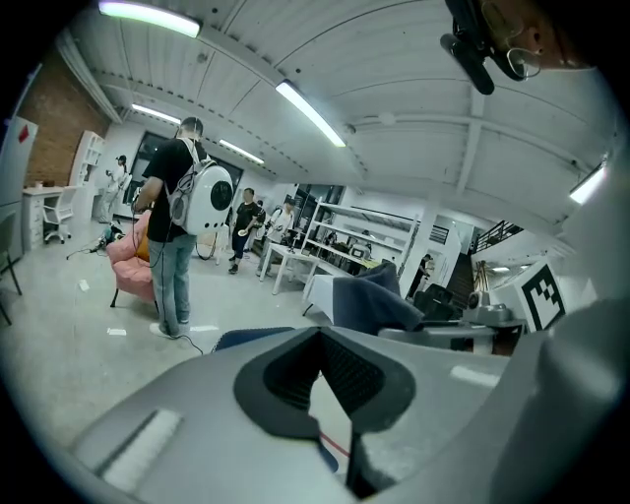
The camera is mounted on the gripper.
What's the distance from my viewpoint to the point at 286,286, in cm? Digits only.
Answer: 281
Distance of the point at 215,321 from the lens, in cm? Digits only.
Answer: 131
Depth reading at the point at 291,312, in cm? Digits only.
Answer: 205
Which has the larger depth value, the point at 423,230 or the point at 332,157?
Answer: point at 332,157
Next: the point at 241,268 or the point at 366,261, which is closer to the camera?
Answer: point at 366,261
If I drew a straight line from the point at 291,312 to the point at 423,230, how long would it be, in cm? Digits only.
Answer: 255
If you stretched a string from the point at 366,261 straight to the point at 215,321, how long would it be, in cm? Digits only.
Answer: 219
